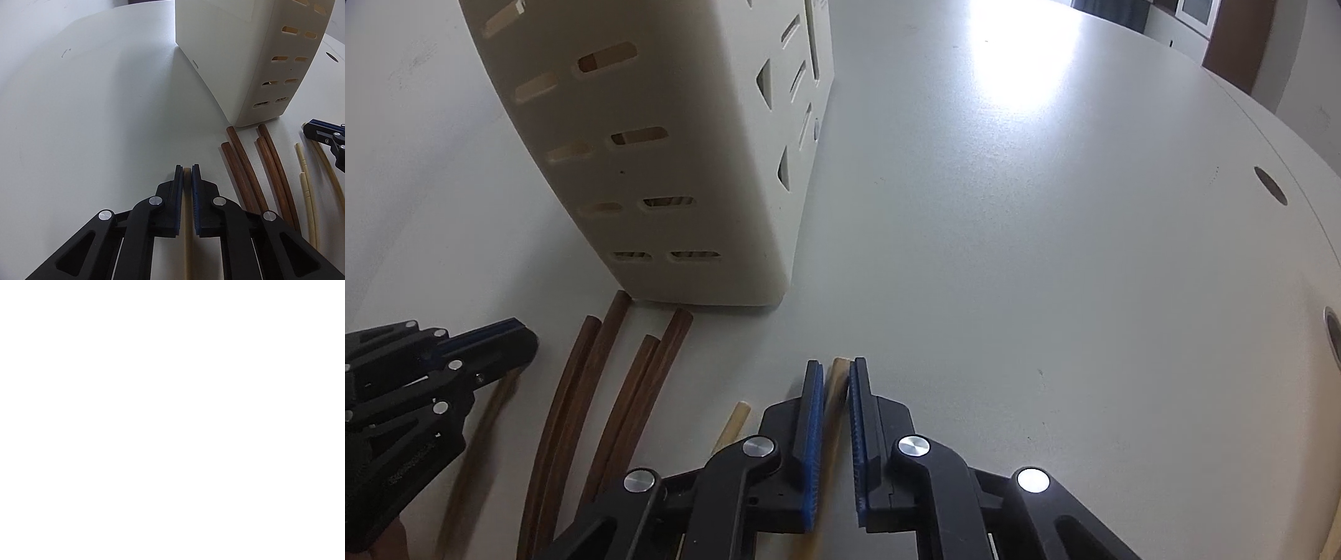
[request] Say the depth of the cream utensil holder located at (226, 45). Roughly is fine.
[reply] 108mm
[request] Quick one: the tan chopstick located at (187, 220) or point (59, 91), which is farther out from the camera?
[reply] point (59, 91)
[request] For this image, determine the depth of the white bench located at (79, 102). Roughly is fine.
[reply] 188mm
[request] How far into the scene is point (182, 9), counting from the camera? Roughly is fine.
[reply] 163mm
[request] In this picture, how far from the camera is point (310, 103)? Roughly is fine.
[reply] 176mm
[request] Which object has the greater depth, point (249, 137) or point (275, 172)?
[reply] point (249, 137)
[request] closest to cam between point (94, 177) and point (166, 245)?
[reply] point (166, 245)
